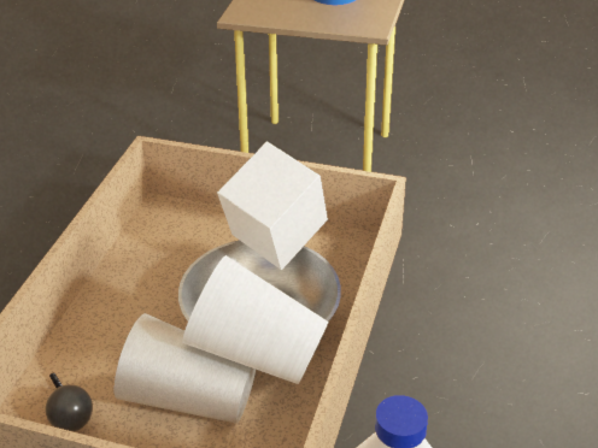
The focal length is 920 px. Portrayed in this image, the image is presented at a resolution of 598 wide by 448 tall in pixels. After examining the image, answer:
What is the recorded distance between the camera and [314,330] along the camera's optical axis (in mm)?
740

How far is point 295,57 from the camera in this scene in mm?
1311

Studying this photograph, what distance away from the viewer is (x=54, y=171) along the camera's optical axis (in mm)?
1095

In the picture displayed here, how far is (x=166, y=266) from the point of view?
95.4cm

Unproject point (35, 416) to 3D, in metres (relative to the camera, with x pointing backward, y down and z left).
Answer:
(-0.800, 0.168, 0.230)

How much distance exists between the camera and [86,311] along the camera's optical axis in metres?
0.902

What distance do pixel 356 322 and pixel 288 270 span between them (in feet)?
0.496

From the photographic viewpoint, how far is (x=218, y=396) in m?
0.761

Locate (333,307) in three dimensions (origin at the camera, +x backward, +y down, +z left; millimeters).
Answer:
(-854, 77, -31)

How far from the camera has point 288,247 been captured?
88.5cm

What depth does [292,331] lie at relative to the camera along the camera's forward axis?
734 mm

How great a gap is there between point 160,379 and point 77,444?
3.73 inches
